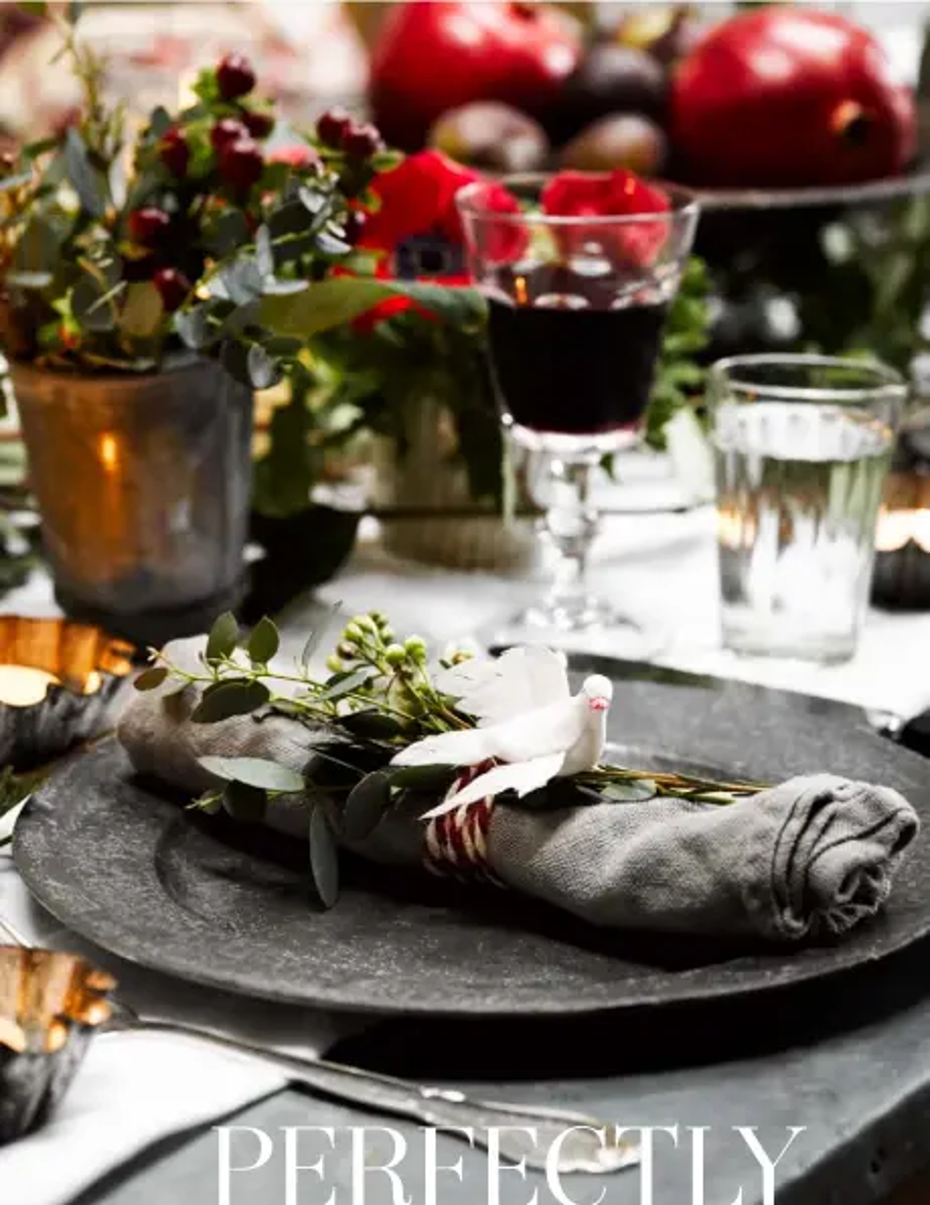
Prompt: Determine whether the pomegranate at (791,104) is narrower than 18 cm.
1) No
2) Yes
Response: 2)

Prompt: At what distance from the camera does the glass foot appear?
1) 110.3 cm
2) 177.4 cm
Response: 1)

Prompt: how wide the metal plant pot is?
1) 4.1 cm
2) 6.2 cm
3) 9.5 cm
4) 14.4 cm
Response: 3)

Prompt: Hey, how wide's the eucalyptus sprig at (361,734)?
1) 5.8 cm
2) 8.5 cm
3) 4.0 cm
4) 12.3 cm
Response: 2)

Prompt: Looking at this picture, how long is the wine glass?
1) 10.0 cm
2) 16.2 cm
3) 6.1 cm
Response: 2)

Prompt: What is the maximum extent of the gray linen napkin at (604,849)?
1) 43.8 cm
2) 186.9 cm
3) 90.5 cm
4) 21.2 cm
Response: 4)

Prompt: I want to know how far the eucalyptus sprig at (361,734) is from the camera.
1) 85.9 cm
2) 165.6 cm
Response: 1)

Prompt: So how far is the gray linen napkin at (604,849) from the pomegranate at (791,104)?
1) 26.7 cm
2) 38.0 cm
3) 18.8 cm
4) 54.0 cm
Response: 4)

